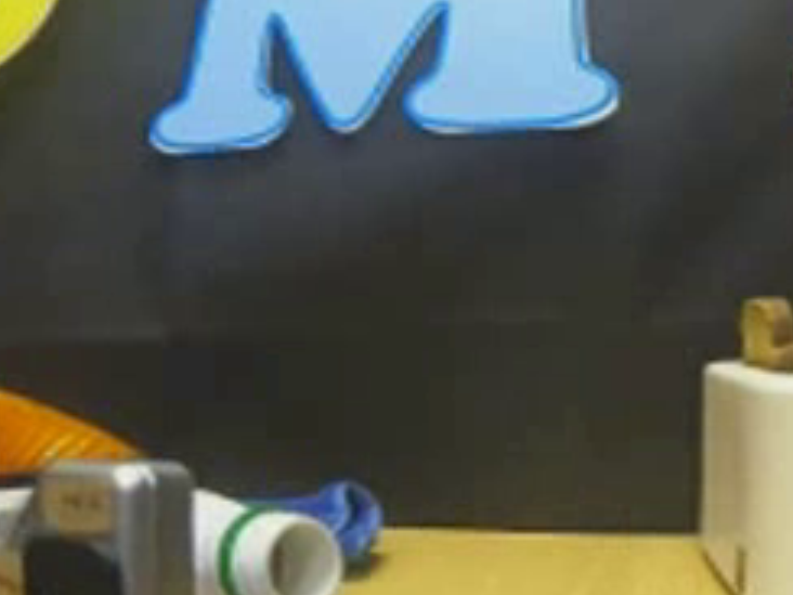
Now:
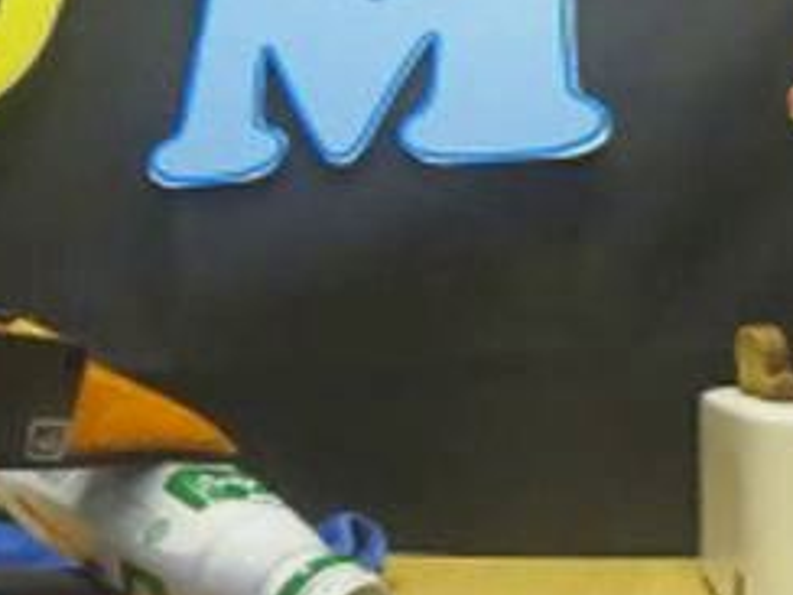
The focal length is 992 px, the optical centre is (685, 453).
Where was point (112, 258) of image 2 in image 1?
[109, 226]
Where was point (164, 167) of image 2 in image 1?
[166, 134]
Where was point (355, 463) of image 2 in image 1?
[354, 431]
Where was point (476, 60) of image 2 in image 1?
[485, 30]
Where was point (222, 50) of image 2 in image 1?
[229, 19]
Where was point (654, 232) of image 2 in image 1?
[661, 205]
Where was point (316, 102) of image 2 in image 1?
[323, 70]
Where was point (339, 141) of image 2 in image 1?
[345, 109]
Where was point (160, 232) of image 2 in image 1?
[161, 199]
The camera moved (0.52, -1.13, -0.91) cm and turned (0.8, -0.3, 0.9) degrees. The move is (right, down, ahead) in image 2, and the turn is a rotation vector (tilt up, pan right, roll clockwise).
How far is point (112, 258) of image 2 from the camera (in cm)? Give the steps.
Same point in image 1: (109, 226)
Lens distortion: too large to triangulate
Estimated depth ~ 70.4 cm
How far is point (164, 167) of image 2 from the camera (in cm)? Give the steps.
Same point in image 1: (166, 134)
Lens distortion: too large to triangulate
Estimated depth ~ 69.1 cm
